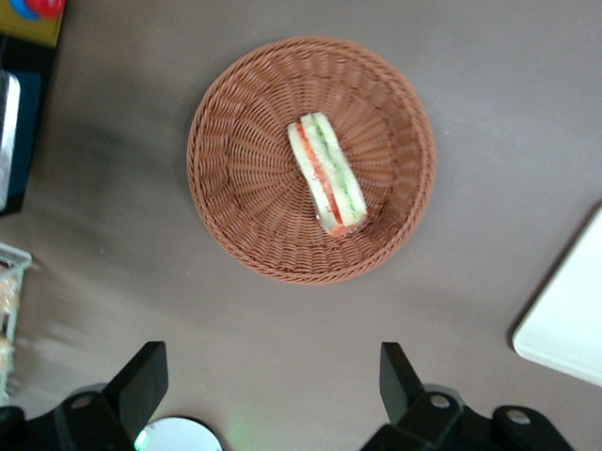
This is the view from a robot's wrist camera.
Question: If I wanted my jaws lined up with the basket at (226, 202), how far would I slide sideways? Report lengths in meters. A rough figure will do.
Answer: left: 0.09 meters

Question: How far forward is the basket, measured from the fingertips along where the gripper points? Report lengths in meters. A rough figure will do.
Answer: 0.33 meters

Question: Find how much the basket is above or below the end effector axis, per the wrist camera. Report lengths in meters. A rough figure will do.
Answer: up: 0.04 meters

